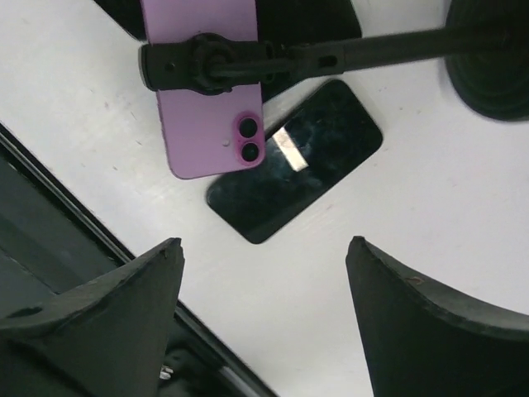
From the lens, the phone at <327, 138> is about 29.2 centimetres away.
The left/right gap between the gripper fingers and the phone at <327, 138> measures 5.0 centimetres right.
